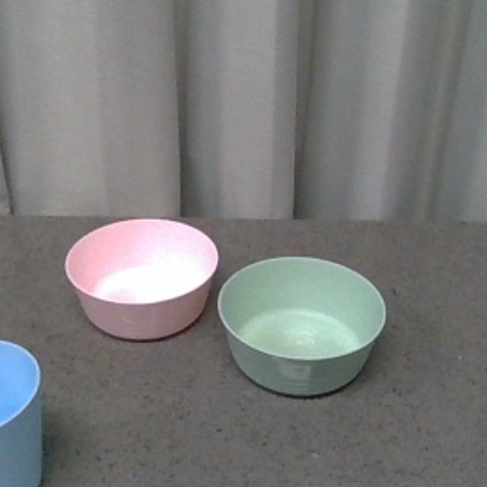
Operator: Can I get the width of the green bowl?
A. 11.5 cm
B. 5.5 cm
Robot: A
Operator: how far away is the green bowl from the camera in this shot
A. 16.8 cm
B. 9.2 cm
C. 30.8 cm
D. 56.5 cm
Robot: D
